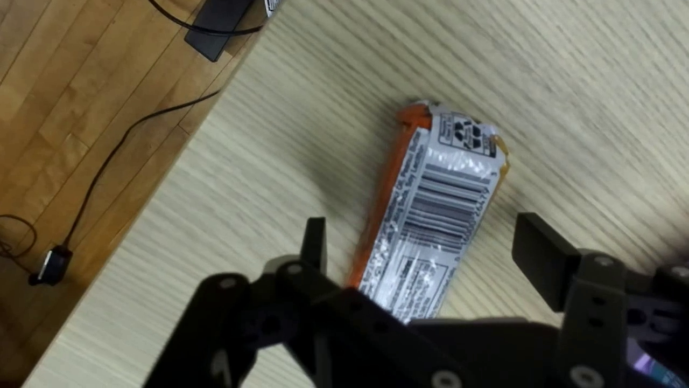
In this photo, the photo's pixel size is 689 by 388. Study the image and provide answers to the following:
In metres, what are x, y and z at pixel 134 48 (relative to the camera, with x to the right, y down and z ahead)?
(-0.469, -0.310, 0.864)

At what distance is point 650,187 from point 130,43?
3.196 feet

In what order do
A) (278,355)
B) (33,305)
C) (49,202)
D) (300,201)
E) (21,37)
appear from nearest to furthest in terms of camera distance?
(300,201) → (278,355) → (21,37) → (49,202) → (33,305)

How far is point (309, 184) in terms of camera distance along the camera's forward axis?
17.2 centimetres

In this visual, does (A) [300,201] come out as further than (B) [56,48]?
No

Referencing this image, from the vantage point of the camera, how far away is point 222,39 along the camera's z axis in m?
0.78

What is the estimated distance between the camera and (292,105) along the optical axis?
0.16 m

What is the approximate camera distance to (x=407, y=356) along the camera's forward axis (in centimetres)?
7.5

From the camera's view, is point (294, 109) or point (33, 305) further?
point (33, 305)

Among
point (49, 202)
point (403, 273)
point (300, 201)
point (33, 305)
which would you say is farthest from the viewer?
point (33, 305)

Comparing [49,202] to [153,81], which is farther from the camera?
[49,202]

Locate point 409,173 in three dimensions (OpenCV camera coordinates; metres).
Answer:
(0.022, -0.006, 0.140)

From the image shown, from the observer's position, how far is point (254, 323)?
0.347ft

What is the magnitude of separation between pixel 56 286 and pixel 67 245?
0.15 metres

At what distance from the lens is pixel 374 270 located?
15.6 cm

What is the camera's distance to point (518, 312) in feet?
0.63

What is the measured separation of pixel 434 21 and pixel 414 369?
12.3 cm

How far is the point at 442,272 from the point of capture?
15.4 cm

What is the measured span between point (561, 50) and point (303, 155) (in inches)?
4.25

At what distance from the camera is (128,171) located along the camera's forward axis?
97.5 centimetres

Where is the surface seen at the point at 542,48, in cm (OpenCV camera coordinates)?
(7.3, -5.3, 14.8)

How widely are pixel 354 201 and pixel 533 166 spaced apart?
0.251 ft

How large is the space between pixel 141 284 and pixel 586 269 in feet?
0.63
